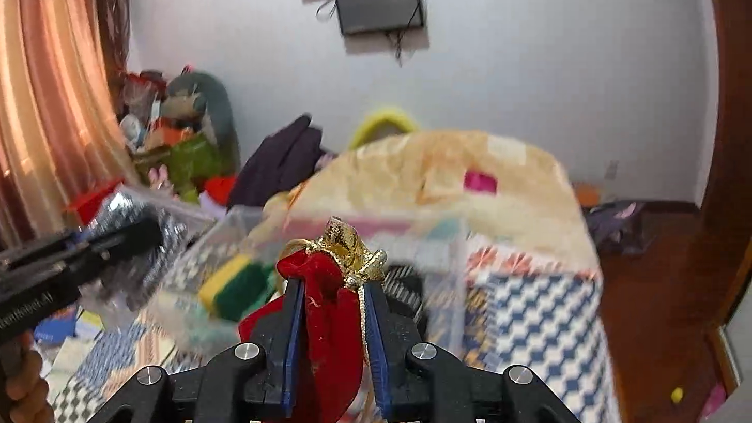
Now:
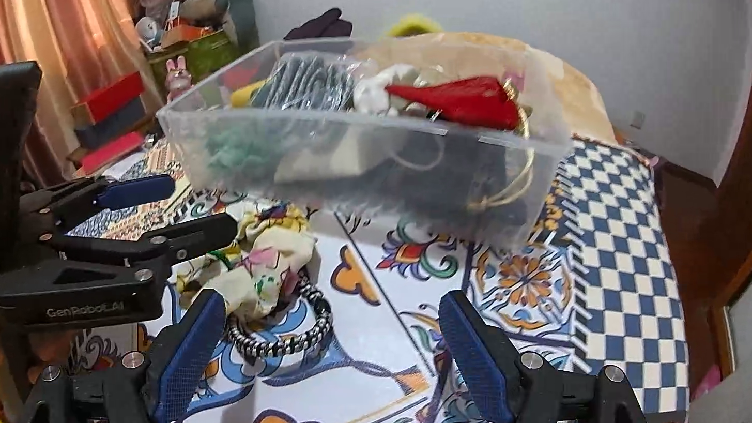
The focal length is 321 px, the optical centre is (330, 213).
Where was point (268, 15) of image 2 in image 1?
[244, 117]
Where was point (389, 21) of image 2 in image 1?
[361, 120]
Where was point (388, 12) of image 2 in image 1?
[359, 108]
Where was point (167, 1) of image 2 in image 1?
[149, 99]
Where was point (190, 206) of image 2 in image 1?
[178, 366]
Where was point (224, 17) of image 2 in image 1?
[203, 118]
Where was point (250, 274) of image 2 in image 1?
out of view
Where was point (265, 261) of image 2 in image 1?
out of view
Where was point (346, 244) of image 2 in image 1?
hidden
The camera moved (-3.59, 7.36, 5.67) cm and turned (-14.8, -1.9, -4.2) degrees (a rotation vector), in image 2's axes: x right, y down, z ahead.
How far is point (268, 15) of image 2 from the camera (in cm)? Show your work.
Same point in image 1: (244, 117)
Lens distortion: too large to triangulate
Depth ≈ 156.1 cm
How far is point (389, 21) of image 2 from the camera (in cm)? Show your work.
Same point in image 1: (361, 120)
Lens distortion: too large to triangulate
Depth ≈ 137.1 cm
